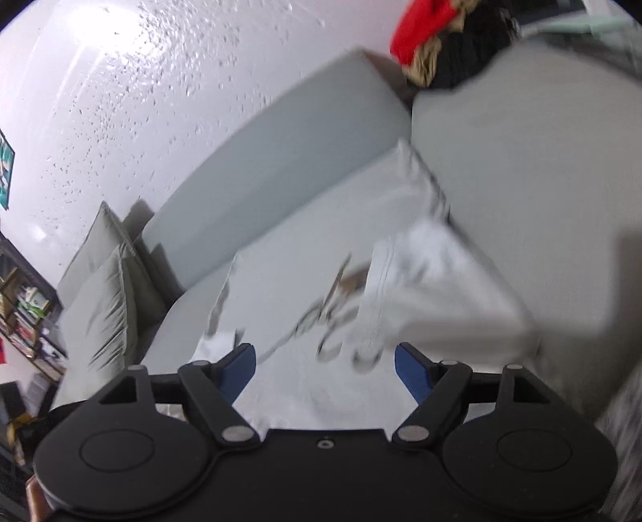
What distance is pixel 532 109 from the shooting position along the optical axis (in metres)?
0.188

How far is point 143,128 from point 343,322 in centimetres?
80.3

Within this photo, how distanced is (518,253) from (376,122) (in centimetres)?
41.5

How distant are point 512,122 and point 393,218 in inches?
7.07

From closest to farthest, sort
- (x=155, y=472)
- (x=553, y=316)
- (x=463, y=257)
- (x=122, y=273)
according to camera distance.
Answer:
(x=155, y=472) < (x=553, y=316) < (x=463, y=257) < (x=122, y=273)

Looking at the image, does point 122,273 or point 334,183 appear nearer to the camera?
point 334,183

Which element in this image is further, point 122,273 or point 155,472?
point 122,273

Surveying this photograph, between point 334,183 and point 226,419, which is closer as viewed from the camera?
point 226,419

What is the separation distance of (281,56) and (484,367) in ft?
2.214

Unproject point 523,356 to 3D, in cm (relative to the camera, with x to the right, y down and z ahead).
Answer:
(11.3, 4.6, 13.4)

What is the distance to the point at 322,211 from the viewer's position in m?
0.492

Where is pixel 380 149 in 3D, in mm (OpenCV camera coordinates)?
(110, -229, 512)

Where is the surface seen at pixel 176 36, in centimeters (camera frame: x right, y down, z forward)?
(-34.9, -57.2, 48.5)

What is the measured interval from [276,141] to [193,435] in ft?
1.935

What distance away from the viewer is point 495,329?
155 mm

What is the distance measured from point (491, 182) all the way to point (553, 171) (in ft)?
0.225

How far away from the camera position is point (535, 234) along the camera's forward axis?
0.165 metres

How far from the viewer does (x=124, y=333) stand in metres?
0.686

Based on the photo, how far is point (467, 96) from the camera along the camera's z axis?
0.297 m

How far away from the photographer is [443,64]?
32.6 centimetres

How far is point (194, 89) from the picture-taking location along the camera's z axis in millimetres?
588

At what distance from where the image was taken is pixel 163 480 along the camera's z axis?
0.037 meters

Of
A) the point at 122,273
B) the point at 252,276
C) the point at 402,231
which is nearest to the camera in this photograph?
the point at 402,231
